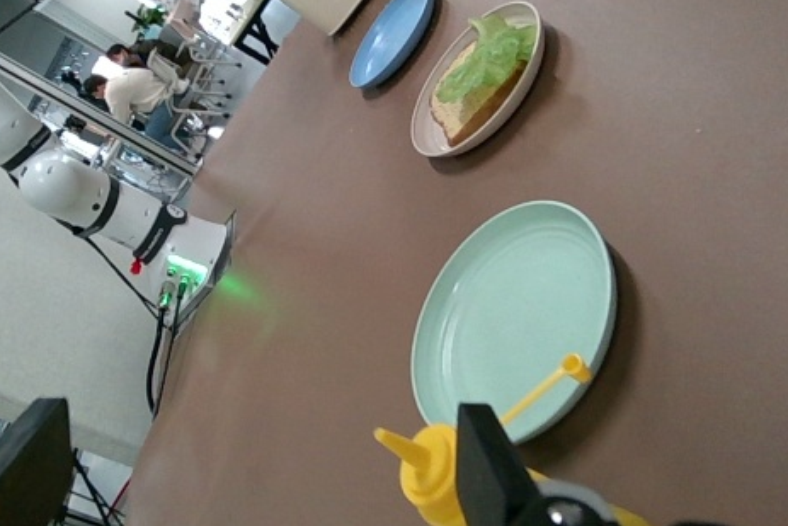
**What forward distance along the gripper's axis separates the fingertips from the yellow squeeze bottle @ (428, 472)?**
Estimated 0.120m.

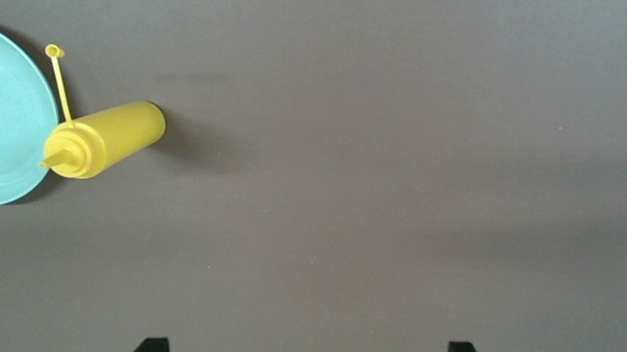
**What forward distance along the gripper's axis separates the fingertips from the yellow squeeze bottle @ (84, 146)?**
Estimated 0.214m.

